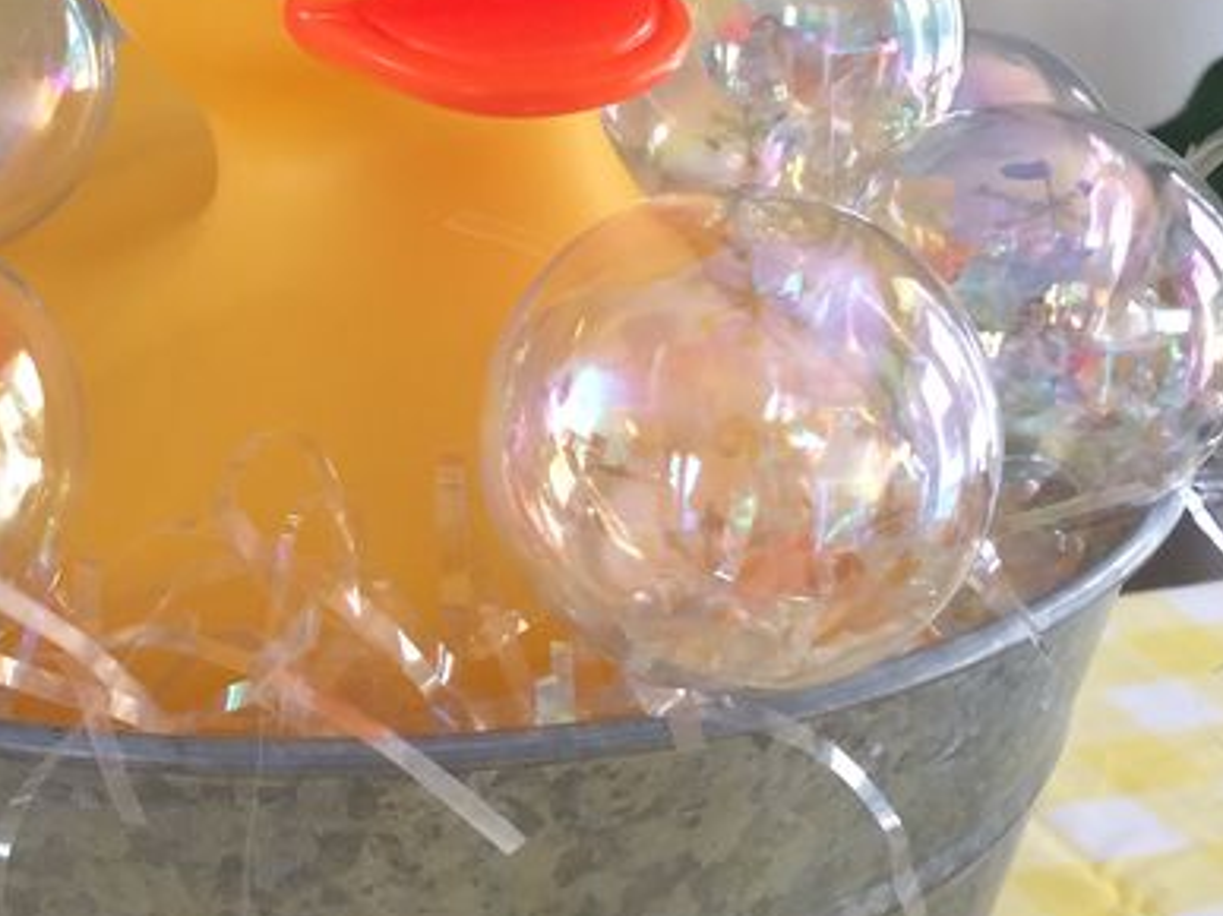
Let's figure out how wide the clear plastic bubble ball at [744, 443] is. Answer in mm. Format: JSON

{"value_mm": 86}

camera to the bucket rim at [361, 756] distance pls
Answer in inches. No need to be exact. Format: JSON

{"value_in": 25}

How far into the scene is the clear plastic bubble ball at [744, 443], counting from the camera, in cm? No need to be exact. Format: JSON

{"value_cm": 67}

